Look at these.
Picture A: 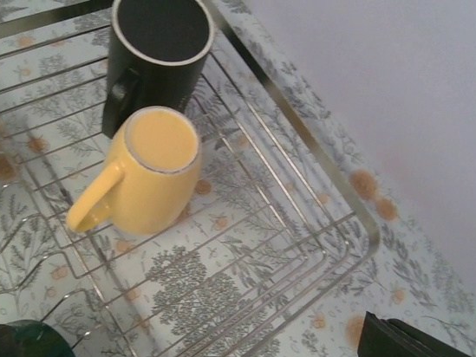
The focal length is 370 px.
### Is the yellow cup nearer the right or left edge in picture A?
left

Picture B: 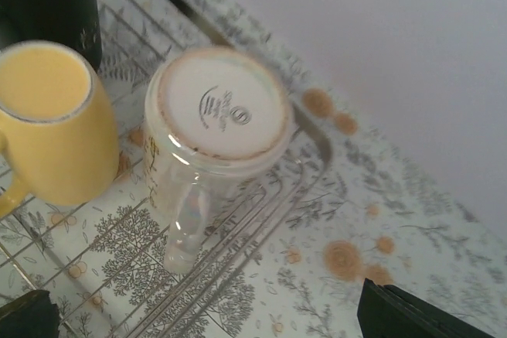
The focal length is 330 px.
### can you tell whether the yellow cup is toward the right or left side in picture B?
left

